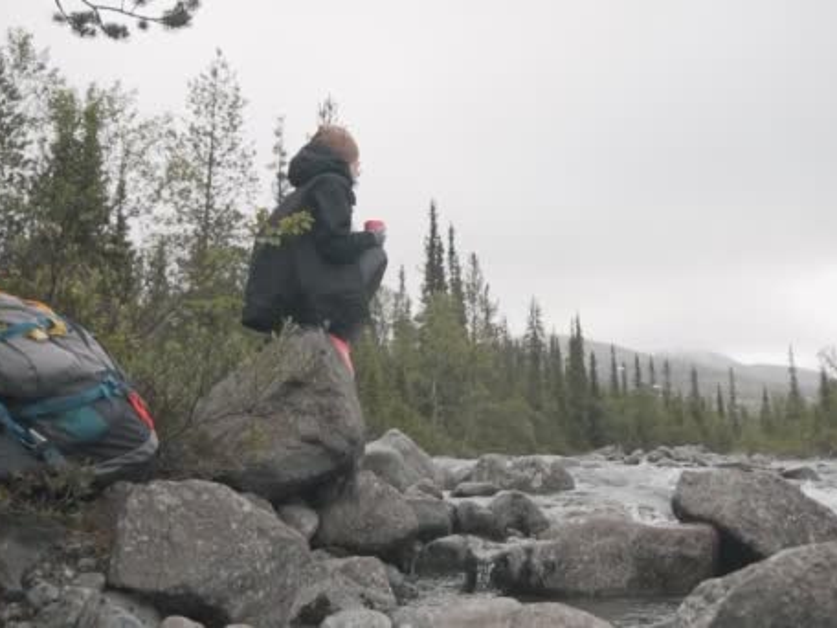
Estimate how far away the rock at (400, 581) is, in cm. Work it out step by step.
Edge pixels: (386, 563), (406, 603)
Physical size ≈ 33.8 cm
Size in pixels = √((406 − 386)² + (603 − 563)²) = 45 px
Focal length ≈ 690 px
Distance from the camera = focal length × physical size ÷ size in pixels = 690 × 33.8 ÷ 45 = 518.3 cm
